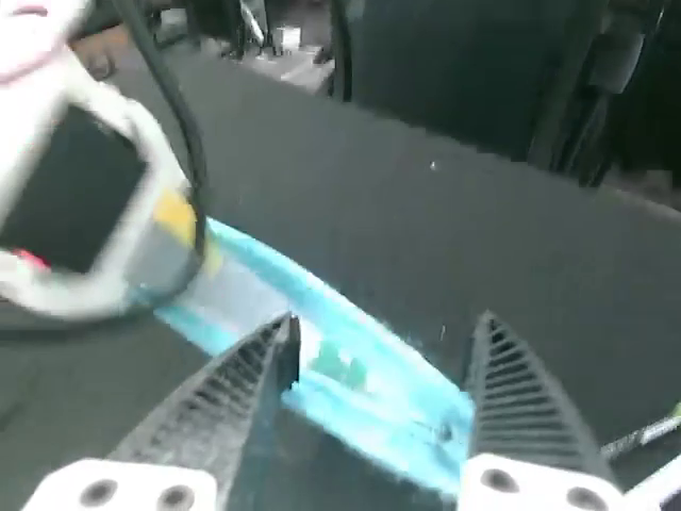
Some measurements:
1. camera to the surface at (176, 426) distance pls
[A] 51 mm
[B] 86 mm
[B] 86 mm
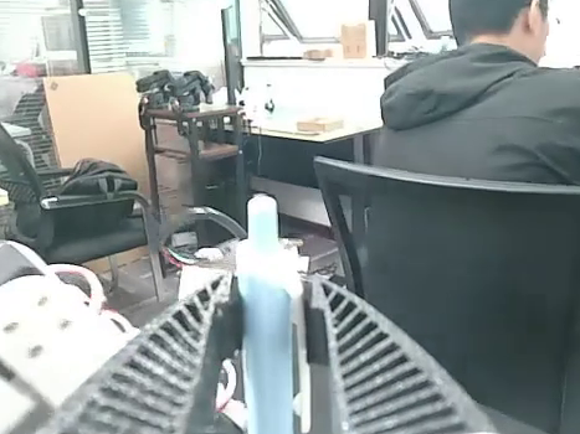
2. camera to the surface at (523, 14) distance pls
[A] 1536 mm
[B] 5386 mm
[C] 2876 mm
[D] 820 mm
[D] 820 mm
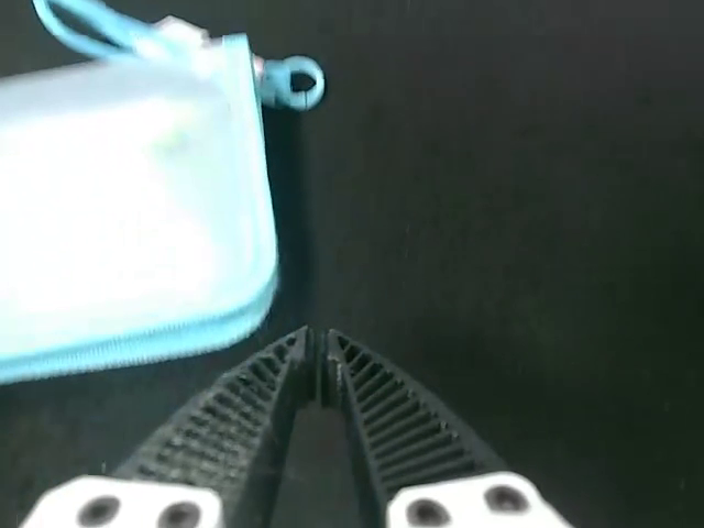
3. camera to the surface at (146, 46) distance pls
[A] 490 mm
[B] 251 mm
[B] 251 mm
